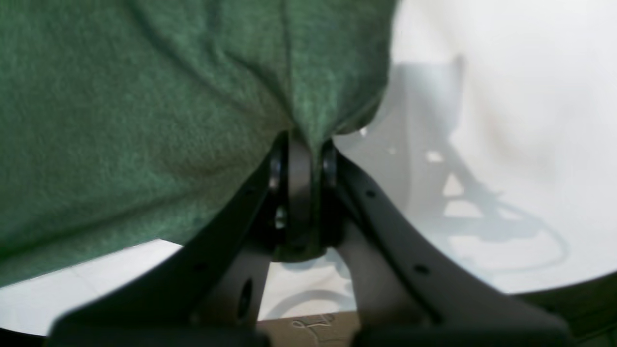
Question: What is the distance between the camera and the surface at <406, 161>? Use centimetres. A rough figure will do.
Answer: about 13 cm

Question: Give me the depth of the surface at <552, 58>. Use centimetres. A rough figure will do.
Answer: about 10 cm

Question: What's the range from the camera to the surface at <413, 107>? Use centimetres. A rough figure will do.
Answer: about 12 cm

